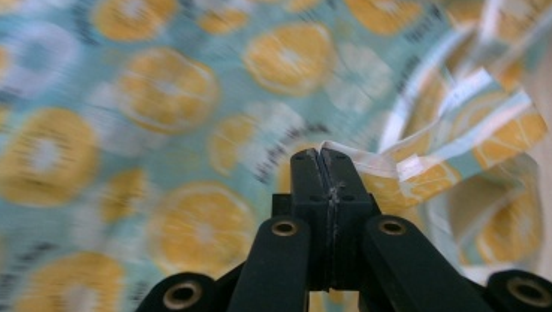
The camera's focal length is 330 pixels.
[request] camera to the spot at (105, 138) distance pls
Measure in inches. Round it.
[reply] around 6 in
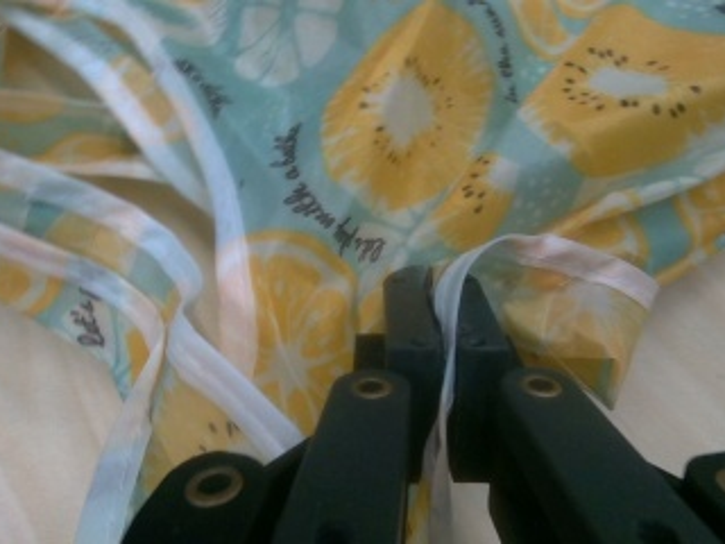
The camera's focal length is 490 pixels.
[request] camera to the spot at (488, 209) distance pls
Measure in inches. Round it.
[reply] around 4 in
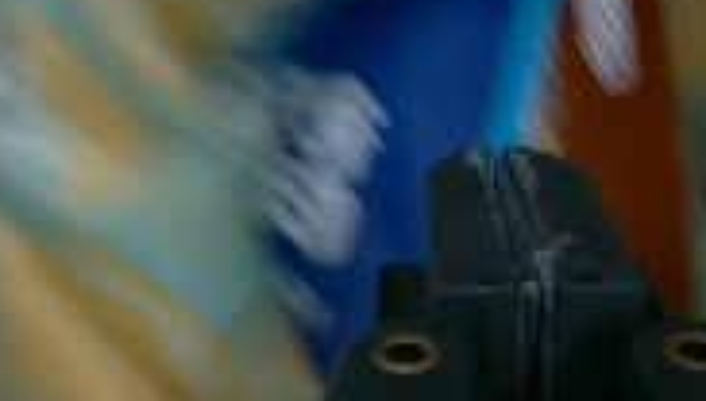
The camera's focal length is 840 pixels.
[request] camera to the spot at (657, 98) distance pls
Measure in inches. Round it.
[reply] around 6 in
